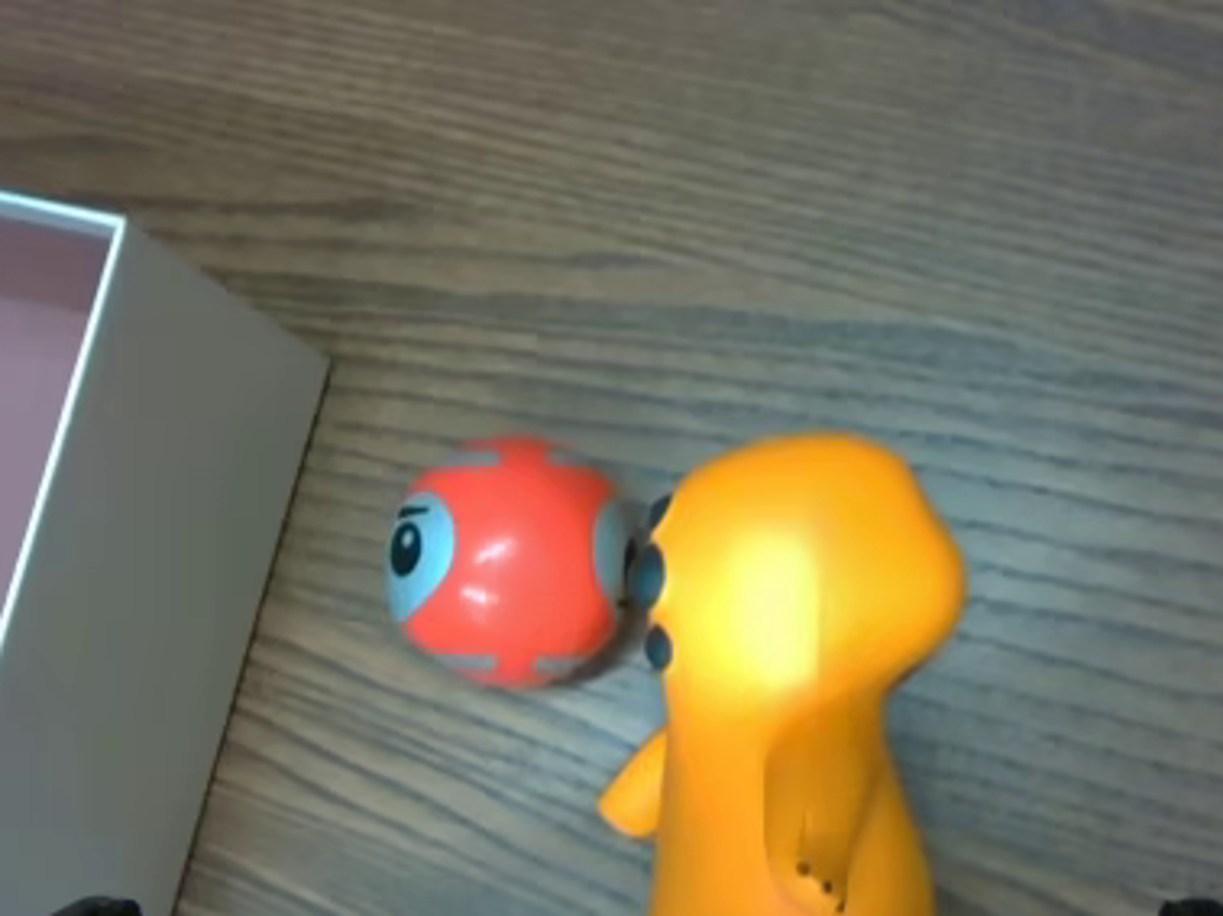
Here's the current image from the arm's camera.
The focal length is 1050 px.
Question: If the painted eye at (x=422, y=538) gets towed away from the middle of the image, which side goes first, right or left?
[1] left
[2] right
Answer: 1

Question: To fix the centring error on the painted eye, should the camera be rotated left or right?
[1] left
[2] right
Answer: 1

